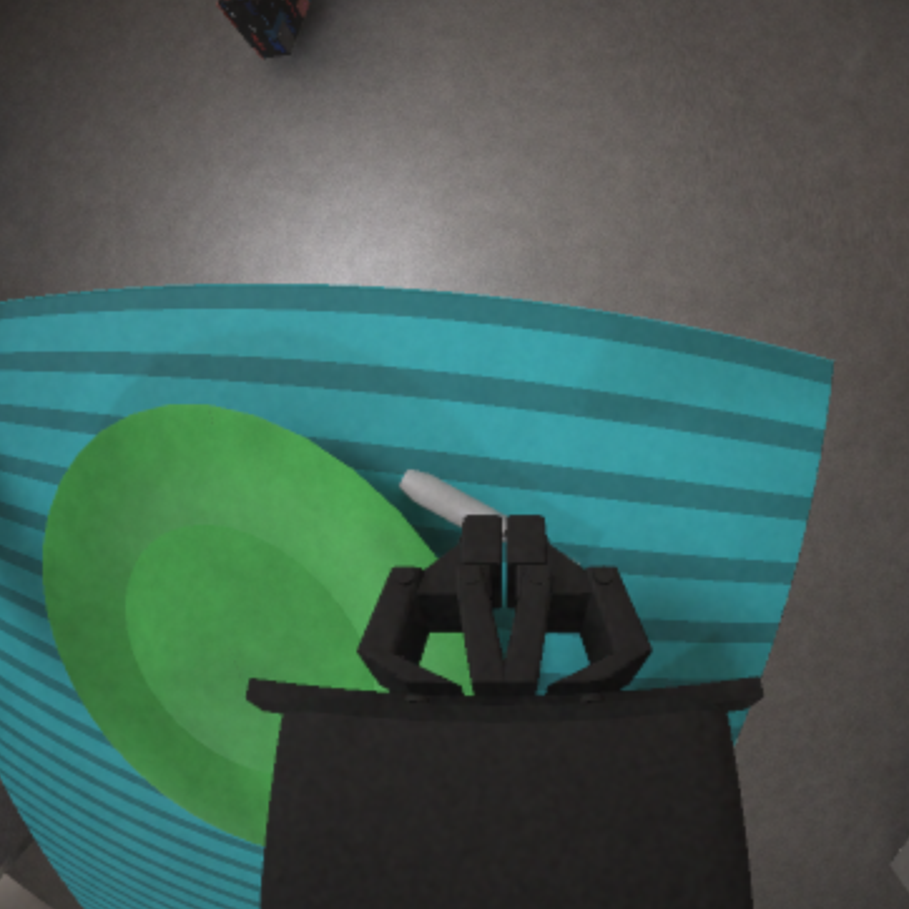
Should the end effector go left or right so it's aligned with the plate @ (217, 593)?
left
Which direction, left or right, aligns the end effector with the surface at (631, 556)?
right
remaining fingertip advance to the surface at (106, 440) in cm? A rough figure will do. Just the number.
4
